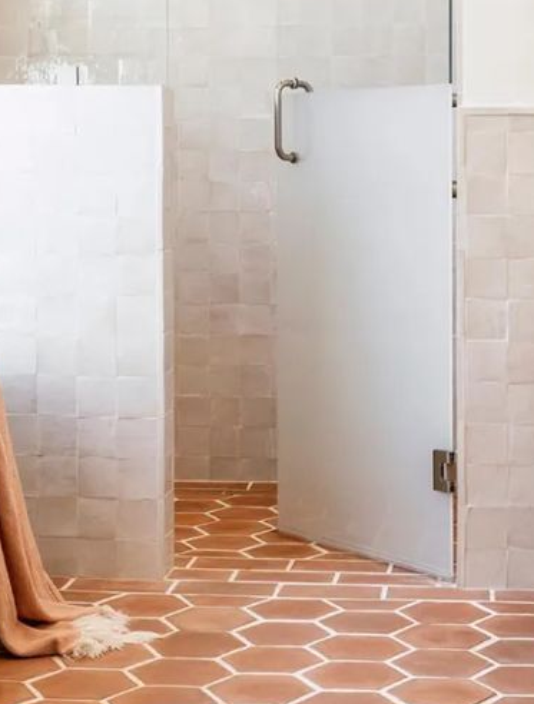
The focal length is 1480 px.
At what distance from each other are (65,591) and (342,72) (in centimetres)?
150

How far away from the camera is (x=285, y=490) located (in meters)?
4.18

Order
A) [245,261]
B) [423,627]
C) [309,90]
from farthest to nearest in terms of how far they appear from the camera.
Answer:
[245,261]
[309,90]
[423,627]

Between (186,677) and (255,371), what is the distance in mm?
2027

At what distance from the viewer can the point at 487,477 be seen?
3.61 meters

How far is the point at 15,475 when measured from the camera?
3.27m

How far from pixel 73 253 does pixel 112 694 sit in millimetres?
1203

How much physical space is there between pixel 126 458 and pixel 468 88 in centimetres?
124

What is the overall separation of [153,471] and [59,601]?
17.4 inches

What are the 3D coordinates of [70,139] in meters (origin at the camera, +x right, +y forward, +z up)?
(-0.49, 3.66, 0.53)

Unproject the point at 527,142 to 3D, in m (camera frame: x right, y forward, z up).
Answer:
(0.62, 3.51, 0.50)

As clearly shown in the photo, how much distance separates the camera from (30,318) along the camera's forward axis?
371 cm

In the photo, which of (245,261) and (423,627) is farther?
(245,261)

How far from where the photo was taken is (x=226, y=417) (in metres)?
4.94

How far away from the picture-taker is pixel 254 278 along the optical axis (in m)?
4.90

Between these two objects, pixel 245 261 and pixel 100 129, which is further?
pixel 245 261

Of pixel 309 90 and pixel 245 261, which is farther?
pixel 245 261

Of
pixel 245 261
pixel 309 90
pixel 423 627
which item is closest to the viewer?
pixel 423 627

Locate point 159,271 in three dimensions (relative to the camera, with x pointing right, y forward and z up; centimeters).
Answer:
(-26, 365, 20)

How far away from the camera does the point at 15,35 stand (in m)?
3.73

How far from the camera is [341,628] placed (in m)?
3.32

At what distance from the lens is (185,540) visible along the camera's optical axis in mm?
4135

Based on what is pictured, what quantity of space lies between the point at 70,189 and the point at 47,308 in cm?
30
